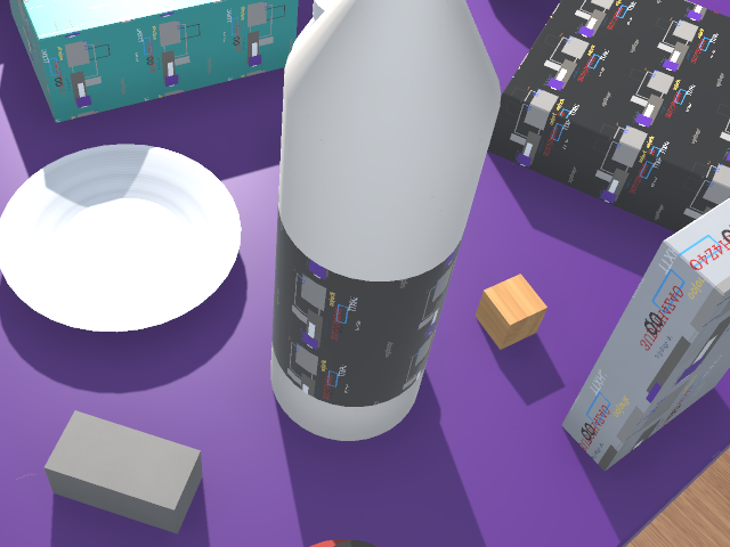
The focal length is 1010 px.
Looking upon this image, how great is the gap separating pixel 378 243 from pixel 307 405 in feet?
0.511

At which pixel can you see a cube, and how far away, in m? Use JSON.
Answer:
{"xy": [510, 311], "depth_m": 0.596}

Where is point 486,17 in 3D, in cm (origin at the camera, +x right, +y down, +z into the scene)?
(9.6, -20.3, 79.7)

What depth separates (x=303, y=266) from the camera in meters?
0.453

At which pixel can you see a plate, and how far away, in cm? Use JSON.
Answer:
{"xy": [118, 237], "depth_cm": 62.9}

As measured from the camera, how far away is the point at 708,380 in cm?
57.6

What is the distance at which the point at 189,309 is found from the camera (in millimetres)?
583

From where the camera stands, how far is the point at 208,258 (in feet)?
2.025

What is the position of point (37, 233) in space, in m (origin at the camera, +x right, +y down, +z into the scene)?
(-0.201, -0.025, 0.617)

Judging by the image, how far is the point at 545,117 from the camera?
663 millimetres

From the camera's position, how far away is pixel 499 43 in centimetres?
77.9

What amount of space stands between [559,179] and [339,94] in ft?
1.159

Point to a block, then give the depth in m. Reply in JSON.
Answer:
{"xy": [124, 471], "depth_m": 0.510}

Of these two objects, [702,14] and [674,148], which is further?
[702,14]

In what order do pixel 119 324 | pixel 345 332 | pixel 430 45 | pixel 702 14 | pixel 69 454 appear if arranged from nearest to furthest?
1. pixel 430 45
2. pixel 345 332
3. pixel 69 454
4. pixel 119 324
5. pixel 702 14

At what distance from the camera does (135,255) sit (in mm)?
622

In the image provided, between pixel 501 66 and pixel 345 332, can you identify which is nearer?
pixel 345 332

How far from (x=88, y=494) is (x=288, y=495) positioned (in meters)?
0.104

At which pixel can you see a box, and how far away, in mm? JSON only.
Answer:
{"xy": [668, 106], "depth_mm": 673}

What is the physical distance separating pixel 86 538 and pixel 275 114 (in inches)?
12.78

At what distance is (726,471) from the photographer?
161.9 centimetres
